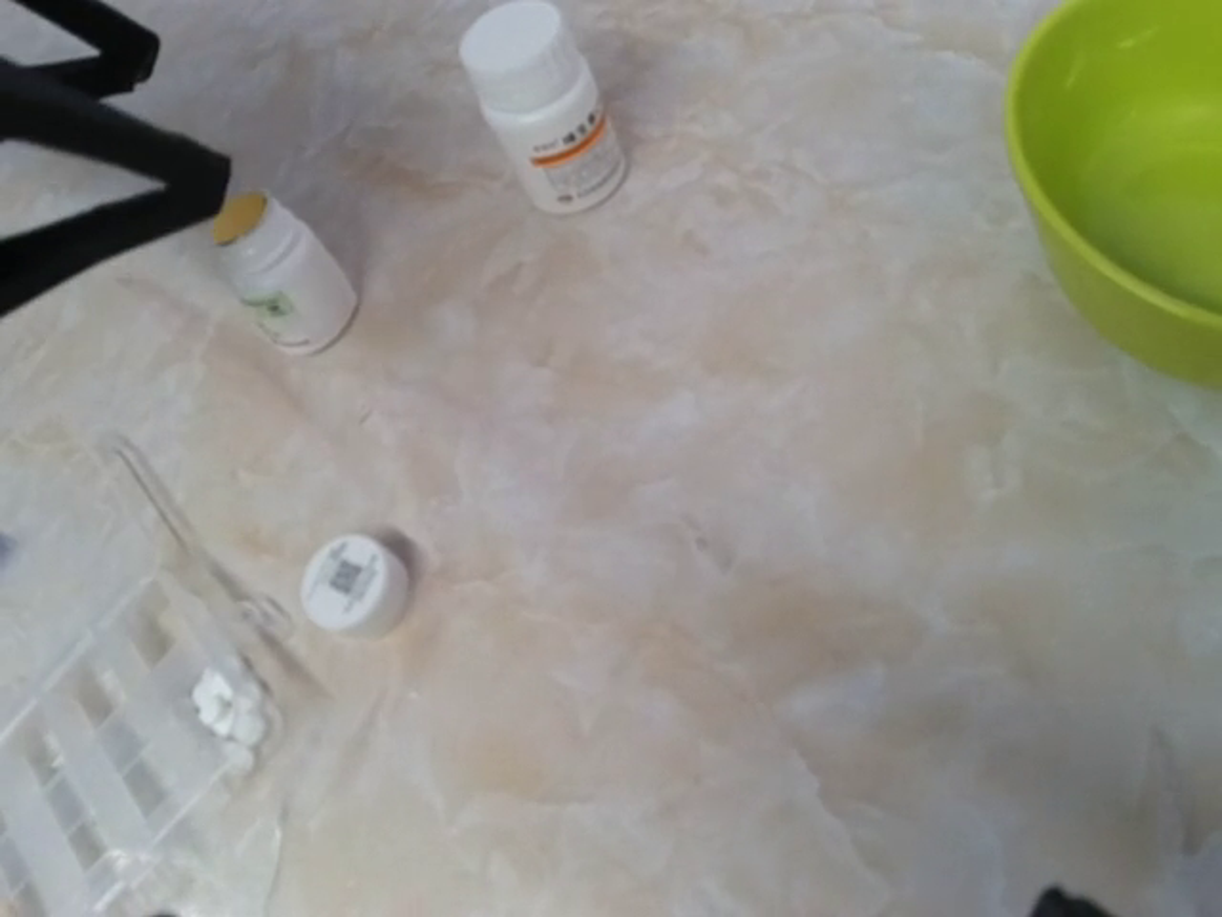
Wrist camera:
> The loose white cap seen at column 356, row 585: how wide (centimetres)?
2.9 centimetres.
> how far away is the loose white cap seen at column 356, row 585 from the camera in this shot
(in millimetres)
237 millimetres.
